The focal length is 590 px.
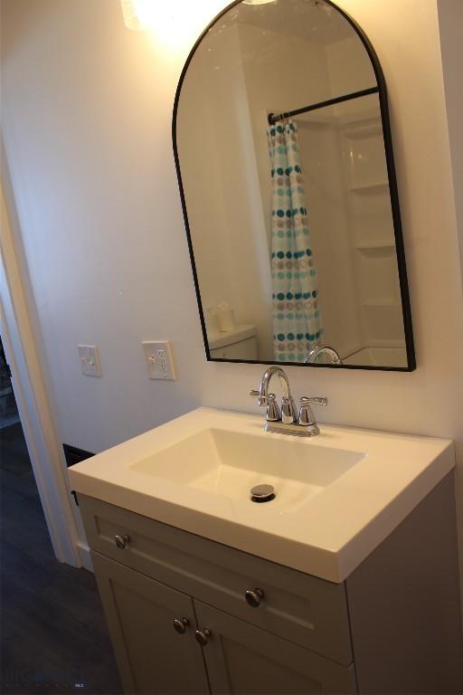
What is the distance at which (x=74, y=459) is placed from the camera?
246 centimetres

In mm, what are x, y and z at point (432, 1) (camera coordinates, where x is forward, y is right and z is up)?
(1109, 377, 648)

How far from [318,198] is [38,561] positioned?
86.6 inches

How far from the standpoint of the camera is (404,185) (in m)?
1.22

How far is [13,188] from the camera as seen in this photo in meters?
2.29

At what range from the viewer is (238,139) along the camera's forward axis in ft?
4.97

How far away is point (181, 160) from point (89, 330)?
810mm

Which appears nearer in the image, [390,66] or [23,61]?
[390,66]

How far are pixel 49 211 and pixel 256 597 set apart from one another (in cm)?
162

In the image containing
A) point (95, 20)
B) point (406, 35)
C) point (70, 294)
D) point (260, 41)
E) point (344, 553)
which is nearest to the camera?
point (344, 553)

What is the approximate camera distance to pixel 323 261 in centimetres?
141

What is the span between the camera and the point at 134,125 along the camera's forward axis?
1765 millimetres

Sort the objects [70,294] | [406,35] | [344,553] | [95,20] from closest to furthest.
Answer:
[344,553]
[406,35]
[95,20]
[70,294]

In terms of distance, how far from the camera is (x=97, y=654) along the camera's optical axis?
2.08m

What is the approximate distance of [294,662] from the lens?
3.51 ft

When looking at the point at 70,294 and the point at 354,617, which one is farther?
the point at 70,294

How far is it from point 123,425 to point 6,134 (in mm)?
1195

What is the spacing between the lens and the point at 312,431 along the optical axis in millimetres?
1421

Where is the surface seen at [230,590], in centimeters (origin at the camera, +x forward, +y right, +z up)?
(114, 0, -47)

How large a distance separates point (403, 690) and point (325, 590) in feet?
1.17

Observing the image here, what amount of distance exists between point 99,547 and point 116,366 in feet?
2.55

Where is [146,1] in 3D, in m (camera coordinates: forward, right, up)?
(1.54, -0.22, 0.90)

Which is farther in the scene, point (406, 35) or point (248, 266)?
point (248, 266)
